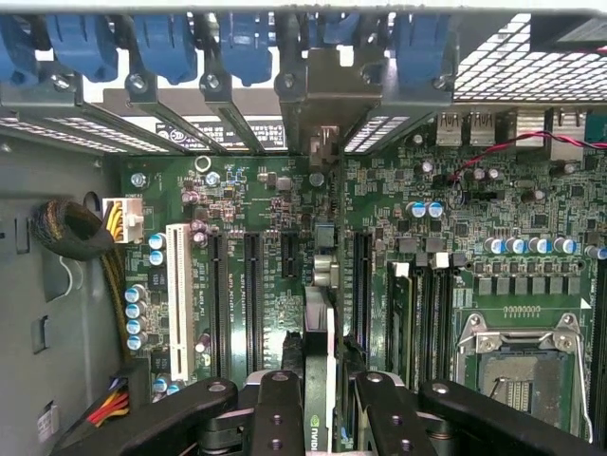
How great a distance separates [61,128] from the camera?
0.130 m

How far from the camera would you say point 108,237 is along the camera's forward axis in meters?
0.175

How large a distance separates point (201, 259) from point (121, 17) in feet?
0.460

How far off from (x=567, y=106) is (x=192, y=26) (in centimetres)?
17.5

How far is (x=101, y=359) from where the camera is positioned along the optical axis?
0.201m

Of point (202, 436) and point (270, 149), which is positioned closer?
point (202, 436)

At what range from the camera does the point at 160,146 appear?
0.182 meters

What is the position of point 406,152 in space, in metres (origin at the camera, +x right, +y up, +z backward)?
(0.058, 0.045, -0.210)

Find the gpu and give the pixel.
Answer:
[317, 332]

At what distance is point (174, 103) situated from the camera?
11.0 cm

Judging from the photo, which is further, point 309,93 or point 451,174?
point 451,174

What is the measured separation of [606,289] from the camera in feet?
0.714

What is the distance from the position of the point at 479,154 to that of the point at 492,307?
3.50 inches

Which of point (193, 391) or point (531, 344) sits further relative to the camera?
point (531, 344)

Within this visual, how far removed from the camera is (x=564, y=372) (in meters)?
0.220

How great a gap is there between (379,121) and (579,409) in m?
0.223

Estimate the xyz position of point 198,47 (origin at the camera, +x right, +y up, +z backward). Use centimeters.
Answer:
(-2.7, 4.7, -9.5)

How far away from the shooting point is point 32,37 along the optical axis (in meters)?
0.093
